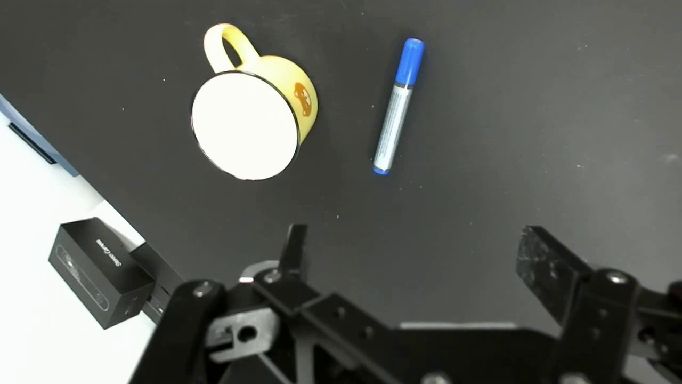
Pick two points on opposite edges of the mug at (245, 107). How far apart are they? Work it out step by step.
Physical size ≈ 8.8 cm
Edge pixels: (203, 84), (303, 139)
Size in the image = √((303 - 203)² + (139 - 84)²) = 114 px
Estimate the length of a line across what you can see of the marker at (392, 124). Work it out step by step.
Physical size ≈ 12.8 cm
Edge pixels: (379, 174), (416, 39)
Size in the image = √((416 - 379)² + (174 - 39)²) = 140 px
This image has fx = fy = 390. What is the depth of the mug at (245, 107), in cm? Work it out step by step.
Depth = focal length × physical size / size in the image = 390 × 8.8 / 114 = 30.1 cm
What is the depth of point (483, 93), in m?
0.353
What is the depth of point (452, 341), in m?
0.091
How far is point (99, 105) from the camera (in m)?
0.436
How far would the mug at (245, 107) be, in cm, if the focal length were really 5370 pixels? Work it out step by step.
Depth = focal length × physical size / size in the image = 5370 × 8.8 / 114 = 414.5 cm
